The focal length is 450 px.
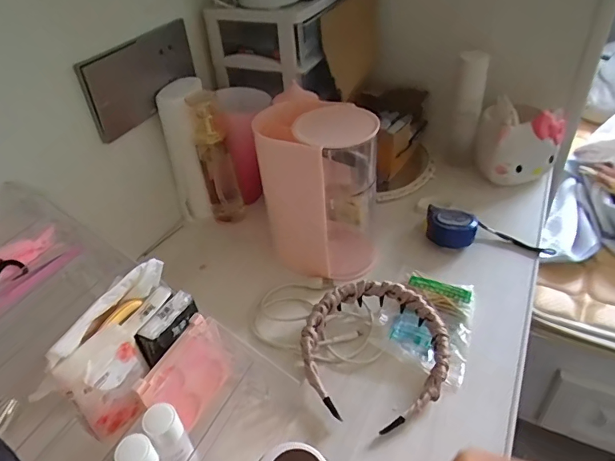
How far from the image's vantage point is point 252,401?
16.54 inches

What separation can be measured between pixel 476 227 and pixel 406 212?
105 millimetres

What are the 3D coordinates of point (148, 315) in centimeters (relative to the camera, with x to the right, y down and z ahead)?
(-12.4, 6.6, 34.8)

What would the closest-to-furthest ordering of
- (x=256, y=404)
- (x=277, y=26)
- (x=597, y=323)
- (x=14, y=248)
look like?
(x=14, y=248) < (x=256, y=404) < (x=277, y=26) < (x=597, y=323)

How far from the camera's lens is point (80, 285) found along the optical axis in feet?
1.51

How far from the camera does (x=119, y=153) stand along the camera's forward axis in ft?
1.89

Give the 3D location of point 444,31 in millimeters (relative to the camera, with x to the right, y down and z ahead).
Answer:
(193, -281, 639)

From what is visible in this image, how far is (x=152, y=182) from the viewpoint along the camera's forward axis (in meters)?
0.61

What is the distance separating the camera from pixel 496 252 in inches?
21.43

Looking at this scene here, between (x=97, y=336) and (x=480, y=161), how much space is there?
590mm

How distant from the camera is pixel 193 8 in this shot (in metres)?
0.60

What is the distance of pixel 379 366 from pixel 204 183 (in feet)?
1.10

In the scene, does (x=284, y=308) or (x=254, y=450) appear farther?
(x=284, y=308)

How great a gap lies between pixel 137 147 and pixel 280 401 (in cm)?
36.3

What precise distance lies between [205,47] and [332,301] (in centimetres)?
39.2

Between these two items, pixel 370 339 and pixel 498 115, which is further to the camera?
pixel 498 115

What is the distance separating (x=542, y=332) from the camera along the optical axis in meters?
0.93

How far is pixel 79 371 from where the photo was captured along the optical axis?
29.8cm

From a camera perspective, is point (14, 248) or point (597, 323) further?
point (597, 323)

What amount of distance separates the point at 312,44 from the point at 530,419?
994 mm

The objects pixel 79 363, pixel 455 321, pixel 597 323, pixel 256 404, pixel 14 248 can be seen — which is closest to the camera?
pixel 79 363

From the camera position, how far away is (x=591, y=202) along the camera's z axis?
42.62 inches

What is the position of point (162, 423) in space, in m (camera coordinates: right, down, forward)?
(-0.097, 0.128, 0.300)
